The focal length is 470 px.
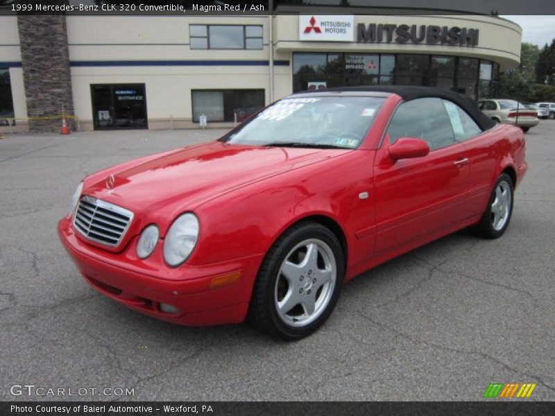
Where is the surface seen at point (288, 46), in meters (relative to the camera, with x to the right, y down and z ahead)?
(0.61, -8.66, 24.94)

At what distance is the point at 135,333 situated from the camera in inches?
113

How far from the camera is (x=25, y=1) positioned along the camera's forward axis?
22.9 m

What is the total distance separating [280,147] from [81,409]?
2.09 metres

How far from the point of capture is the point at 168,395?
230 centimetres

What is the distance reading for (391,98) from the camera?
11.8 feet

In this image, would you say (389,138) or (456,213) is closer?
(389,138)

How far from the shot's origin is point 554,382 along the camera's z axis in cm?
238

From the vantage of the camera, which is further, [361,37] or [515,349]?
[361,37]

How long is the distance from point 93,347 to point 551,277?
3.42 metres

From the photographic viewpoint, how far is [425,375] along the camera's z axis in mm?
2449

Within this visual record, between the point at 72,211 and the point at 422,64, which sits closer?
the point at 72,211

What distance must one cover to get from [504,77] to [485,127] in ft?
170

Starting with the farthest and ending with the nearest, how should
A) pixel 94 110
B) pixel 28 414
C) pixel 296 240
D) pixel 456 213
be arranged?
pixel 94 110, pixel 456 213, pixel 296 240, pixel 28 414

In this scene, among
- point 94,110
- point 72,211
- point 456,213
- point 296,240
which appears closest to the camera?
point 296,240

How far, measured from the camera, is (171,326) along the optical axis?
9.69 ft

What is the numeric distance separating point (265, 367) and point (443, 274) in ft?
6.30

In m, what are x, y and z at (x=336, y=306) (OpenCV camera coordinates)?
(0.40, 0.68, 3.22)

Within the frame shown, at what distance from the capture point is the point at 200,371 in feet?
8.19

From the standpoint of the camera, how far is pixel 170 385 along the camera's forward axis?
93.5 inches

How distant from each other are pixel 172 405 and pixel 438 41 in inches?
1112

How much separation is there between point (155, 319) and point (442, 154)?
2.53 m

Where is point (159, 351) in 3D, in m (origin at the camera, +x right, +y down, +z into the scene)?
(-0.68, 0.83, 2.69)
